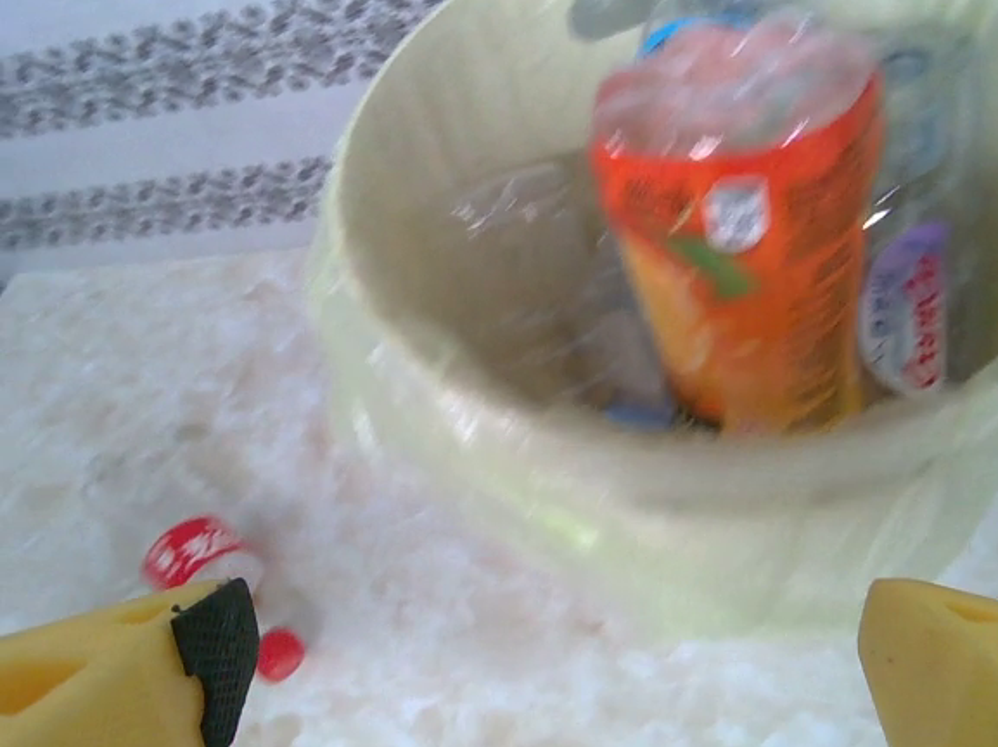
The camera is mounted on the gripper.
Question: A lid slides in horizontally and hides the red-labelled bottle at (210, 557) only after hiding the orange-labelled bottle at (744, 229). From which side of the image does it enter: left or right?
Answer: right

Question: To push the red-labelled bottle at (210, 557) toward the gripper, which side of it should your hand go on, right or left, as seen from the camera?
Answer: left

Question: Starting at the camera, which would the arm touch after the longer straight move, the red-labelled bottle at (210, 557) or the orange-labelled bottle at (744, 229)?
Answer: the red-labelled bottle

